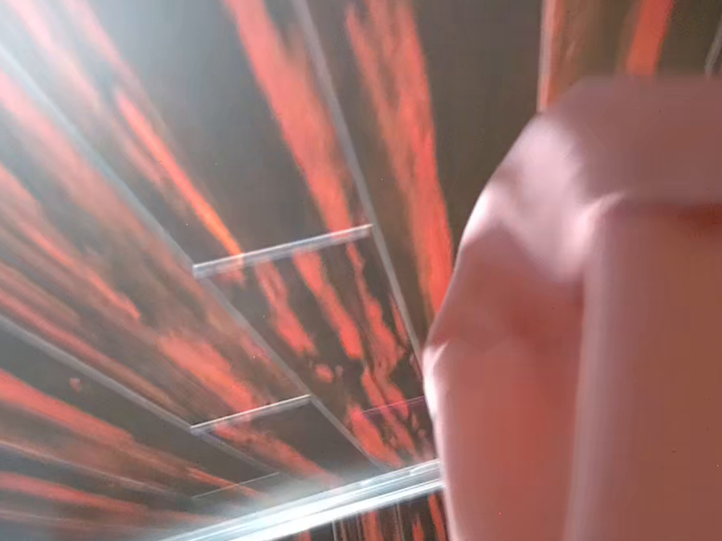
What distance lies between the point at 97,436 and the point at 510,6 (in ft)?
1.651

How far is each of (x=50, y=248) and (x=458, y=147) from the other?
234mm

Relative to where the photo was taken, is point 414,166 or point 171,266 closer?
point 414,166

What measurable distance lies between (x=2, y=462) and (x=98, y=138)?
396 mm

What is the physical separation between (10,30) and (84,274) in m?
0.154

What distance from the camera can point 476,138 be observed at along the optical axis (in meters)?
0.334

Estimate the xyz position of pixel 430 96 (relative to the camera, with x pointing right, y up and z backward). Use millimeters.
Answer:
(41, 90, -307)

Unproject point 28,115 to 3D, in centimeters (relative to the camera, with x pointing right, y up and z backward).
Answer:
(-13.6, 6.1, -29.7)

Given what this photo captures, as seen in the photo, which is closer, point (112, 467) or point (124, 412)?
point (124, 412)

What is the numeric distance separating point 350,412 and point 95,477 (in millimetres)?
262

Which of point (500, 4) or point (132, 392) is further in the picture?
point (132, 392)

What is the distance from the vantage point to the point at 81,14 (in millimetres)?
262

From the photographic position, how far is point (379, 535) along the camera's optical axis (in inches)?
36.55

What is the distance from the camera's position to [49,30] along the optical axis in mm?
266

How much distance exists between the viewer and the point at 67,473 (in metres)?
0.631

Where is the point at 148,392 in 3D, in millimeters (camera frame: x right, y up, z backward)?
(-165, -98, -517)

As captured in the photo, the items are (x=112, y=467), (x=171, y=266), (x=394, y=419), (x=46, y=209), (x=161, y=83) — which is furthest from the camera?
(x=394, y=419)

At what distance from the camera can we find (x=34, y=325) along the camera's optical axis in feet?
1.375

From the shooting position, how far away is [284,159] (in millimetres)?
333

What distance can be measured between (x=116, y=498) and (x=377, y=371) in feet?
1.211

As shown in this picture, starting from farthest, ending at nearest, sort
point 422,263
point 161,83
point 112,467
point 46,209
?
point 112,467 → point 422,263 → point 46,209 → point 161,83

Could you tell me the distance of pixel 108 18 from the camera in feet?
0.862

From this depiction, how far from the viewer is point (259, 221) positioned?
369 mm
